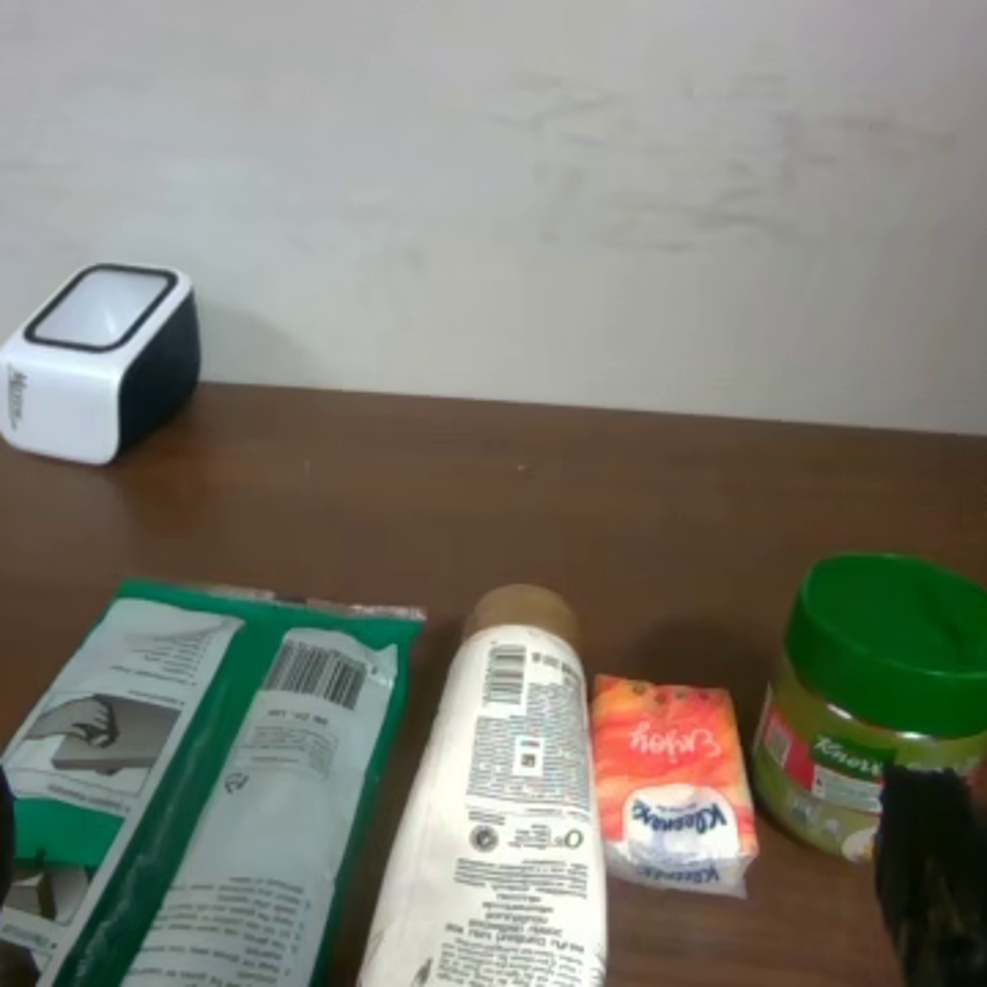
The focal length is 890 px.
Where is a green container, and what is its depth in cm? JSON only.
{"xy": [897, 675], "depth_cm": 25.7}
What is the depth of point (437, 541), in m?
0.467
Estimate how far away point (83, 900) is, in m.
0.259
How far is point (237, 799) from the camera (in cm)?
29.0
